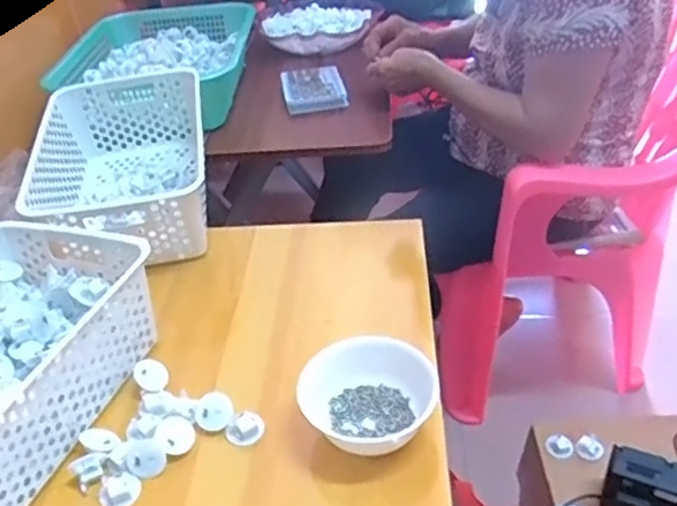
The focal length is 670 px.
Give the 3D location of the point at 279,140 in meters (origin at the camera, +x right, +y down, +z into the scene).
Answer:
(-0.089, -0.172, 1.015)

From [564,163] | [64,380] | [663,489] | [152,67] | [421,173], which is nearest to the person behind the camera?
[64,380]

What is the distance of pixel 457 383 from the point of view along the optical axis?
1198 millimetres

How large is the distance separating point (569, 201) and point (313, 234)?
406 mm

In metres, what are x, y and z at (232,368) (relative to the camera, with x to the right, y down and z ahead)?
(-0.105, 0.114, 0.661)

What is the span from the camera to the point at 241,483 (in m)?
0.551

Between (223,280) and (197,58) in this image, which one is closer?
(223,280)

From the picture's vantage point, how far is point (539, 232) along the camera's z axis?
3.318 ft

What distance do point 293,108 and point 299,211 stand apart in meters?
0.496

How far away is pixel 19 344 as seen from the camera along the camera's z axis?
0.642 metres

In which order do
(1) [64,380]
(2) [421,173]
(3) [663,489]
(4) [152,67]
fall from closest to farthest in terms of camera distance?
1. (1) [64,380]
2. (3) [663,489]
3. (4) [152,67]
4. (2) [421,173]

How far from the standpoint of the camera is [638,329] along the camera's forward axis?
1.148 meters

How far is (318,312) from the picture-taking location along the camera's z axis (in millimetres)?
715

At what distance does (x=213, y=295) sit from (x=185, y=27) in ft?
2.194

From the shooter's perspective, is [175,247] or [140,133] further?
[140,133]

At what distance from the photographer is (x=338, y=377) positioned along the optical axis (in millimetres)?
608

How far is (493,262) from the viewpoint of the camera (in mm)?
1042

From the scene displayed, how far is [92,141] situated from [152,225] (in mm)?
297

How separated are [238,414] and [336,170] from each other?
2.911ft

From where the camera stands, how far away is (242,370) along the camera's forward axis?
65.0cm

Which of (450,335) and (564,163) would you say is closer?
(564,163)

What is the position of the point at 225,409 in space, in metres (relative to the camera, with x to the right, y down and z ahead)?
(-0.100, 0.139, 0.593)

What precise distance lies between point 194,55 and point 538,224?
68.5 cm
